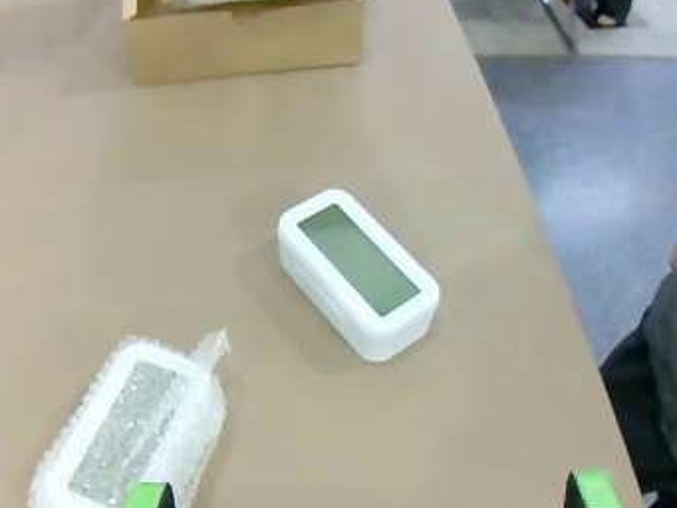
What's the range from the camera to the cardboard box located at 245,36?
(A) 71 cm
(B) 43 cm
A

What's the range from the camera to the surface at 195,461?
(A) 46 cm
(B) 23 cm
A

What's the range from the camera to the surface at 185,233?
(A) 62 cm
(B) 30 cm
A

